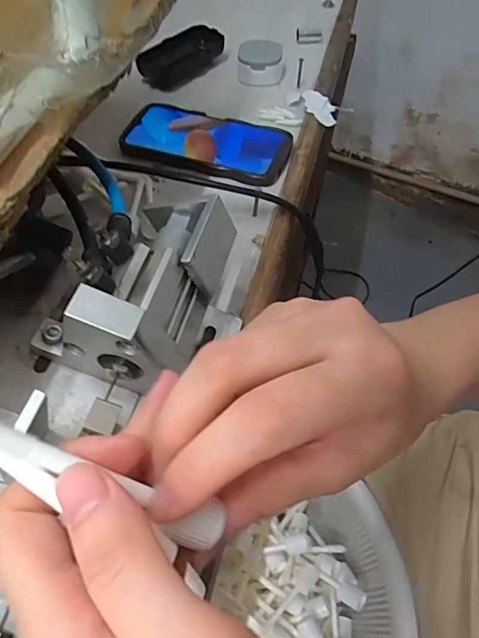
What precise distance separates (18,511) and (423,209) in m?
1.580

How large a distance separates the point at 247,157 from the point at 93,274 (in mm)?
273

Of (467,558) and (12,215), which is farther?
(467,558)

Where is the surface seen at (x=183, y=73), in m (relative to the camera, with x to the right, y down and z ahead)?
(-0.071, -0.311, 0.599)

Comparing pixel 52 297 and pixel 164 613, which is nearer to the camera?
pixel 164 613

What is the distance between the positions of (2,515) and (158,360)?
139 millimetres

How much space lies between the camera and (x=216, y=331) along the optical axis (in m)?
0.343

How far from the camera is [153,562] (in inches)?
4.37

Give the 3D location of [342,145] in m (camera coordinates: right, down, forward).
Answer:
(0.337, -0.568, 1.546)

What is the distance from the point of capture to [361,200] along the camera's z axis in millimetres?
1424

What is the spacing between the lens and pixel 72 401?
285mm

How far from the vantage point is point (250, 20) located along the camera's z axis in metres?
0.644

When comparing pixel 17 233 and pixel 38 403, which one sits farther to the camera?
pixel 17 233

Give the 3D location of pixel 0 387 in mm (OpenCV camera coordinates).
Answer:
(-138, 40, 273)

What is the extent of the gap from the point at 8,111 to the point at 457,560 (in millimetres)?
449

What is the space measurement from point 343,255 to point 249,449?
4.385ft

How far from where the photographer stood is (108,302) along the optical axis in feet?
0.807

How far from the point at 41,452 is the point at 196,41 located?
0.595 metres

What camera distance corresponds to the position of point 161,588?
0.106m

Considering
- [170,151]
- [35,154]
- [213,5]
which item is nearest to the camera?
[35,154]

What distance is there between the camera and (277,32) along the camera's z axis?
0.640 m

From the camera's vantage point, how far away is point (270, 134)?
1.593 feet

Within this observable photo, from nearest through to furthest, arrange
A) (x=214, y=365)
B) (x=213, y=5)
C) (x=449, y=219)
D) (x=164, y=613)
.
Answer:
(x=164, y=613), (x=214, y=365), (x=213, y=5), (x=449, y=219)
